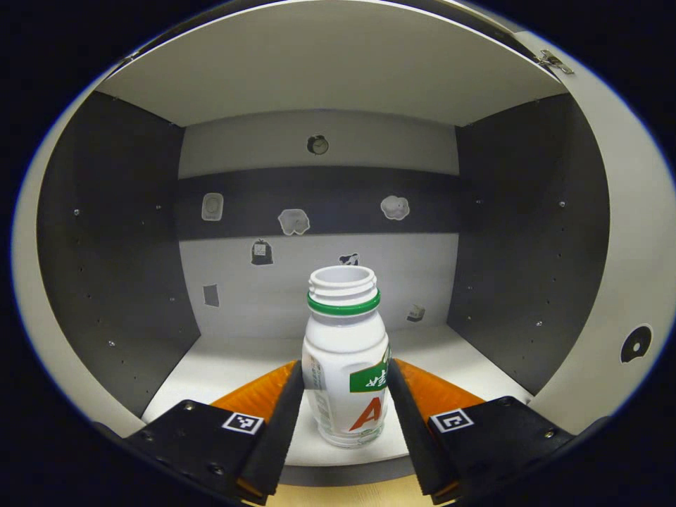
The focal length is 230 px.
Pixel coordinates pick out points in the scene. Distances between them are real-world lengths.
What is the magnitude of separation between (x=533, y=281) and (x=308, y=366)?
271 millimetres

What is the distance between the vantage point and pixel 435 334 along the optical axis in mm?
380

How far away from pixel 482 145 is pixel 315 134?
0.268 meters

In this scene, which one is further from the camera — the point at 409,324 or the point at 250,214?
the point at 409,324

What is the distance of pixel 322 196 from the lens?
33.3 centimetres

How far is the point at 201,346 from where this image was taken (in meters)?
0.326

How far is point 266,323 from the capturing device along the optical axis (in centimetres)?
36.7

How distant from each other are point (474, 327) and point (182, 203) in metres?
0.549

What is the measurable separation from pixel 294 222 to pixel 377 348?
27.1 centimetres

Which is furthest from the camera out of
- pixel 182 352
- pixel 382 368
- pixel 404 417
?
pixel 182 352

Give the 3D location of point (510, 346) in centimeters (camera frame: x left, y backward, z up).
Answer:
(-24.1, -21.9, -14.8)

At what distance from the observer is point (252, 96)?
0.227m

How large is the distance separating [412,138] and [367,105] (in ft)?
0.330

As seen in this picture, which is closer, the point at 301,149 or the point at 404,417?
the point at 404,417

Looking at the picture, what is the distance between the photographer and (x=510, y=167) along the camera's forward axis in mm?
216

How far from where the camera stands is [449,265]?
1.258 feet

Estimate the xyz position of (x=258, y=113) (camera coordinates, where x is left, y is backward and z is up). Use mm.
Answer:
(135, -290, 265)

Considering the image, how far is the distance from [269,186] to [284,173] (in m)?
0.032

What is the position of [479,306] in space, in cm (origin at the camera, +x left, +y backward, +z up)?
(-23.2, -30.7, -9.9)

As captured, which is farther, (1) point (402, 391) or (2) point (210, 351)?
(2) point (210, 351)

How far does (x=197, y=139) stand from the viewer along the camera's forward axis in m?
0.284

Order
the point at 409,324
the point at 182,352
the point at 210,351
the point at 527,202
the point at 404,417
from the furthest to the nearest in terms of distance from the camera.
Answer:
the point at 409,324 → the point at 210,351 → the point at 182,352 → the point at 527,202 → the point at 404,417

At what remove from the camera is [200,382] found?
0.232 m
